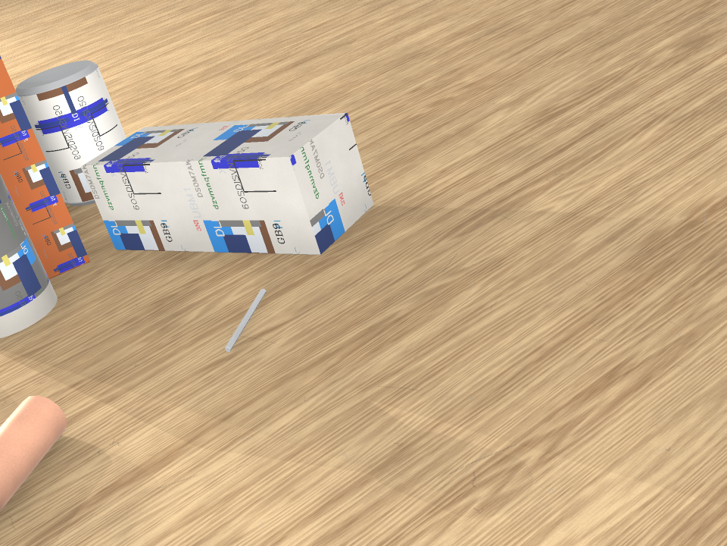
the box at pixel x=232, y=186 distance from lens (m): 0.658
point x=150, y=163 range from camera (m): 0.688
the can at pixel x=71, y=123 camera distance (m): 0.837
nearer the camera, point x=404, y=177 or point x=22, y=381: point x=22, y=381
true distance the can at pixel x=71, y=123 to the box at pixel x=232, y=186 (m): 0.250
